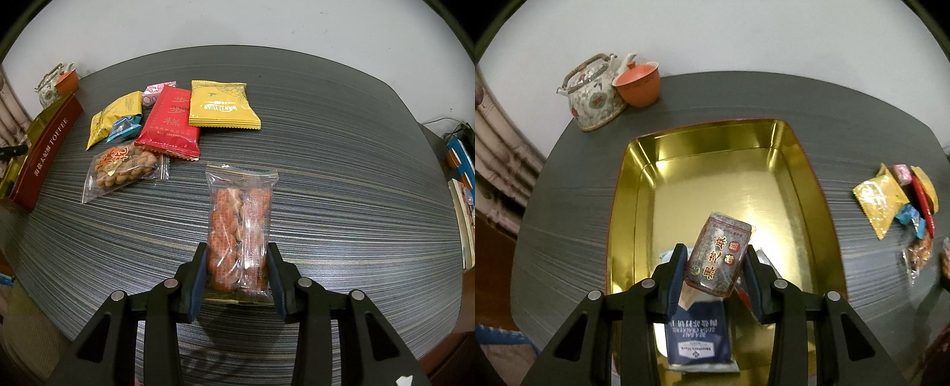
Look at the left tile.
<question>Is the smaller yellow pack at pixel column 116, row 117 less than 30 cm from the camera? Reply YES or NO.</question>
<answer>YES</answer>
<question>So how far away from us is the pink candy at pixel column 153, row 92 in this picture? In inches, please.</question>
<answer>7.2 in</answer>
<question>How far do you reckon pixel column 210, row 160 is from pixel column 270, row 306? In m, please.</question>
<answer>0.128 m</answer>
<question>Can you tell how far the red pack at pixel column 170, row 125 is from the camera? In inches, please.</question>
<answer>6.0 in</answer>
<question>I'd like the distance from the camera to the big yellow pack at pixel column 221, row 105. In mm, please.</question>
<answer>163 mm</answer>
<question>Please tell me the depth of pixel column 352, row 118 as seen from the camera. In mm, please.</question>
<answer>193 mm</answer>
